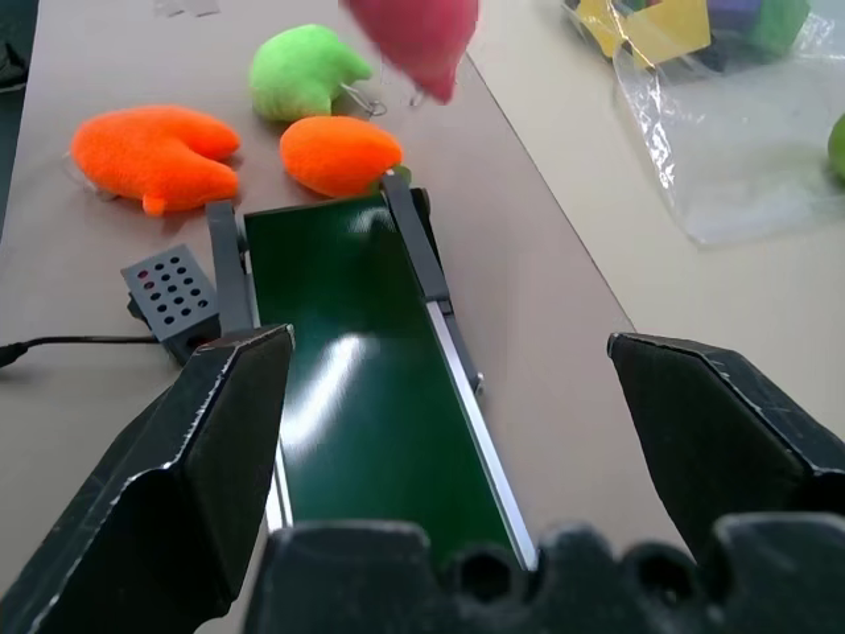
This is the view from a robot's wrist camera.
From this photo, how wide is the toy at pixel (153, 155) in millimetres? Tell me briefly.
Looks like 84mm.
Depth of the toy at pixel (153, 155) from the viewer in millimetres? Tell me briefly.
Approximately 323mm.
